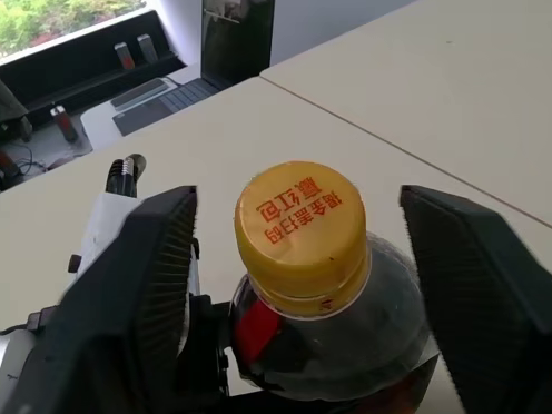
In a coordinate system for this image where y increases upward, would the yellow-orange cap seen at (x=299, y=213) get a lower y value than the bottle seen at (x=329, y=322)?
No

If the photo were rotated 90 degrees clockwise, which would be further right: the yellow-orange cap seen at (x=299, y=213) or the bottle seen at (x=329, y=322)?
The yellow-orange cap

